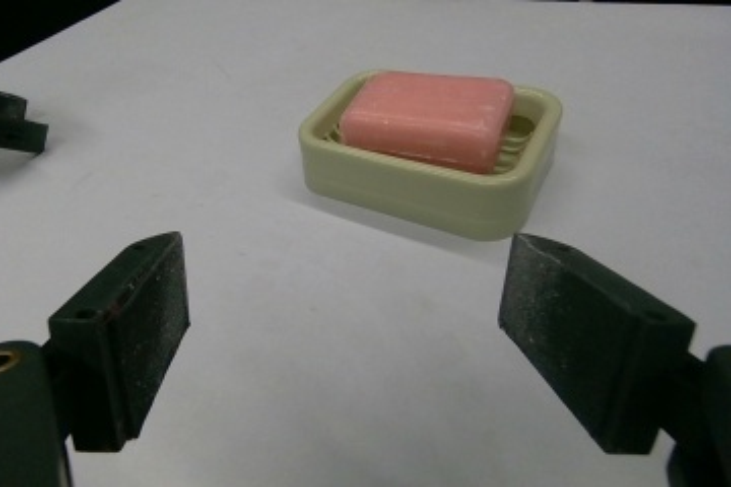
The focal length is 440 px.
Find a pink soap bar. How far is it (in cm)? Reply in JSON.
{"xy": [429, 118], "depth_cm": 20.5}
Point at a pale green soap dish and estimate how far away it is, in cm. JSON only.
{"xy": [474, 205], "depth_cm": 19.6}
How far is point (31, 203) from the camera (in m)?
0.30
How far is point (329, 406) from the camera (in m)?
0.17
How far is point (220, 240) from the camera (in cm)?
24.0
